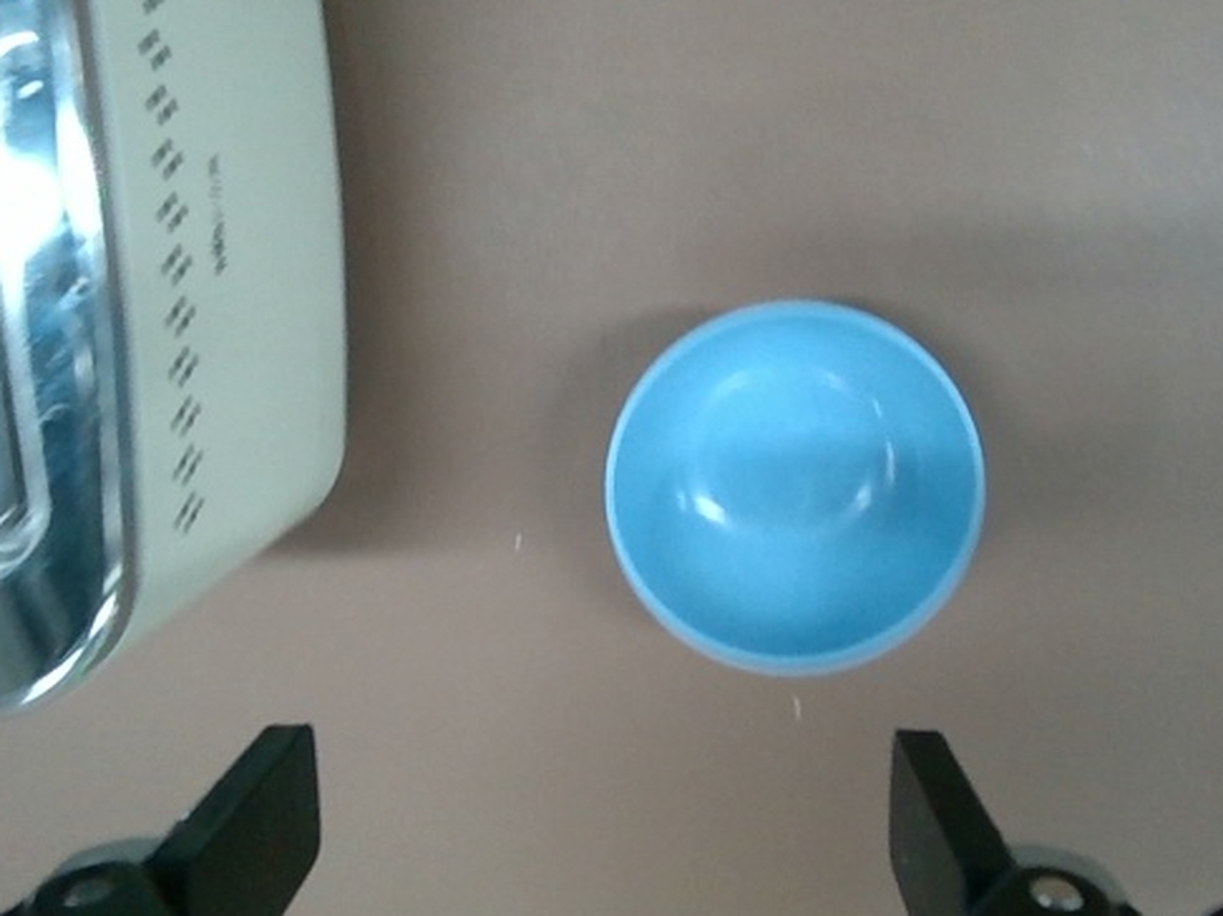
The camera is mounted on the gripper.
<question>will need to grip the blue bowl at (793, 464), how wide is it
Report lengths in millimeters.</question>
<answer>137 millimeters</answer>
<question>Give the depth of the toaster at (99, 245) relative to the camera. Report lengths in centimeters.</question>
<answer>21.9 centimeters</answer>
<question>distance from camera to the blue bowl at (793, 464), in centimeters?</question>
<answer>38.3 centimeters</answer>
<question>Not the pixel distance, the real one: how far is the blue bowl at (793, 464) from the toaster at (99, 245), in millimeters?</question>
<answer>249 millimeters</answer>
